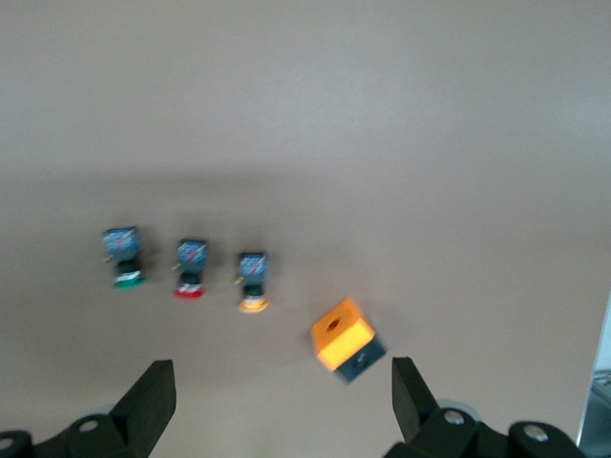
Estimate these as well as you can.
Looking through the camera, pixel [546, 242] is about 56.3 cm away.
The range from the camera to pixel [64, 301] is 50.9 cm.
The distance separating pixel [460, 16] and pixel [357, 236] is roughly 31.6 cm.
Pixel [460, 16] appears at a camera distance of 47.2 cm.
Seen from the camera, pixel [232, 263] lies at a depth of 52.2 cm.
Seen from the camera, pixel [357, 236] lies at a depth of 53.0 cm.
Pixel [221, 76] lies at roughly 46.1 cm from the camera.
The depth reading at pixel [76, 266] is 49.9 cm.
